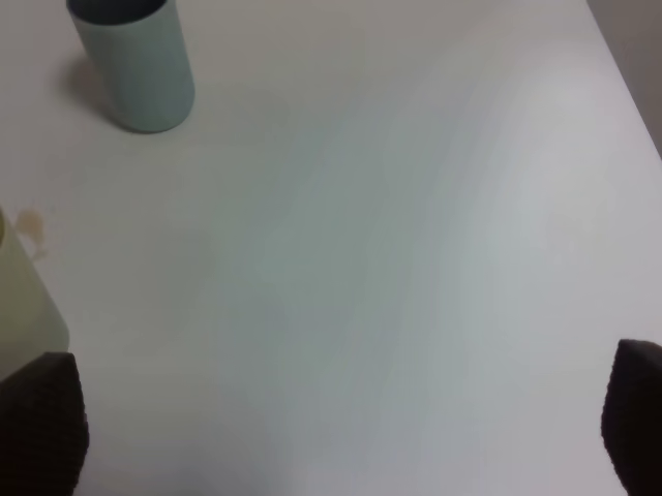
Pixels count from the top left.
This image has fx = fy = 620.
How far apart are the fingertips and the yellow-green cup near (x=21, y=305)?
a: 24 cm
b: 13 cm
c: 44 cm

a

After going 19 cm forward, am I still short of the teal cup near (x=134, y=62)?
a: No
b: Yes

b

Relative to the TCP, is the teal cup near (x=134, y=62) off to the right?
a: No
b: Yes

a

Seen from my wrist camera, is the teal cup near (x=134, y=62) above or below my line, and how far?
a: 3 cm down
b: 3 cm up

b

